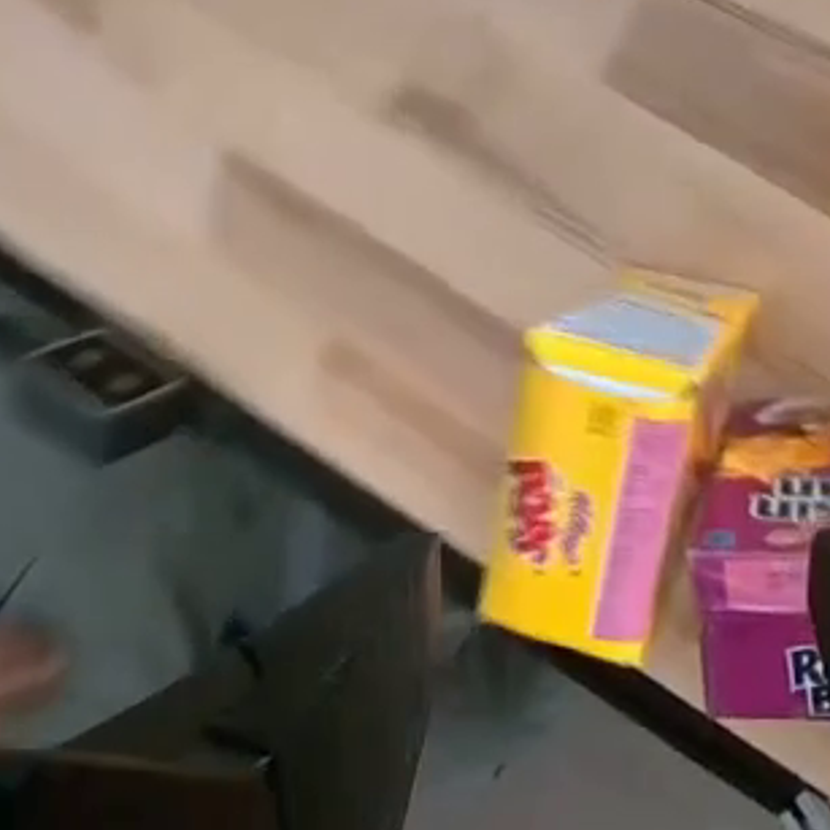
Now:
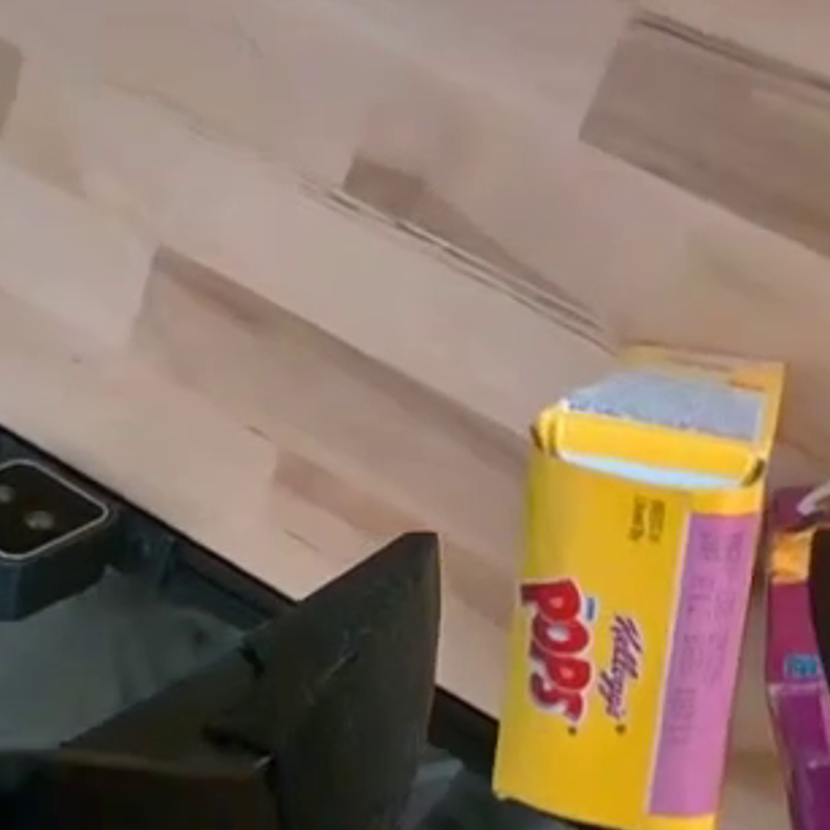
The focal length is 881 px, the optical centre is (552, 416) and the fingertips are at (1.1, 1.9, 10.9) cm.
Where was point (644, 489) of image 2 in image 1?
[602, 397]
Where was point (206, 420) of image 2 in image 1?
[261, 305]
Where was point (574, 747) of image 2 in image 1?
[539, 584]
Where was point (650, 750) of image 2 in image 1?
[594, 589]
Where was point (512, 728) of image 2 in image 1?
[493, 569]
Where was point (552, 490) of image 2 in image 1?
[534, 392]
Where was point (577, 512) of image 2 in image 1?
[551, 410]
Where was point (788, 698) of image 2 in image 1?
[701, 560]
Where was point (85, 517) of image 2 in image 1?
[157, 383]
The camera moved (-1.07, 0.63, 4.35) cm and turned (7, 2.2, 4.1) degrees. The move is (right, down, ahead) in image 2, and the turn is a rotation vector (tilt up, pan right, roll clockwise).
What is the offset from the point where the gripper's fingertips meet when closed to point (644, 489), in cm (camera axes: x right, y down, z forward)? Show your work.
Same point in image 1: (602, 397)
Lens distortion: small
With the camera's turn undone = (602, 397) rotated by (-7, -2.2, -4.1) degrees = (571, 502)
Disparity in x = 571 - 644 = -73 px
Pixels from centre = 571 - 552 = 19 px
Depth = (focal length * move right - pixels from centre * move ahead) / disparity = (881 * (-1.07) - 19 * 4.35) / (-73) = (-942.67 - 82.65) / (-73) = -1025.32 / (-73) = 14.0 cm
Right of the camera = (x - centre x) * depth / focal length = (644 - 552) * 14.0 / 881 = 1.5 cm
Down from the camera = (y - centre y) * depth / focal length = (489 - 416) * 14.0 / 881 = 1.2 cm
From the fingertips = (right, down, depth) - fingertips = (1.5, 1.2, 14.0) - (1.1, 1.9, 10.9) = (0.4, -0.7, 3.1) cm
Would closing now pinch that exact spot? no
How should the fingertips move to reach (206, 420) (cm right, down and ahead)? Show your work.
Same point in image 1: (261, 305)
Lens distortion: small
With the camera's turn undone = (261, 305) rotated by (-7, -2.2, -4.1) degrees = (222, 435)
Disparity in x = 222 - 206 = 16 px
Pixels from centre = 222 - 552 = -330 px
Depth = (focal length * move right - pixels from centre * move ahead) / disparity = (881 * (-1.07) - (-330) * 4.35) / 16 = (-942.67 - (-1435.5)) / 16 = 492.83 / 16 = 30.8 cm
Right of the camera = (x - centre x) * depth / focal length = (206 - 552) * 30.8 / 881 = -12.1 cm
Down from the camera = (y - centre y) * depth / focal length = (420 - 416) * 30.8 / 881 = 0.1 cm
From the fingertips = (right, down, depth) - fingertips = (-12.1, 0.1, 30.8) - (1.1, 1.9, 10.9) = (-13.2, -1.8, 19.9) cm
Would closing now pinch that exact spot? no
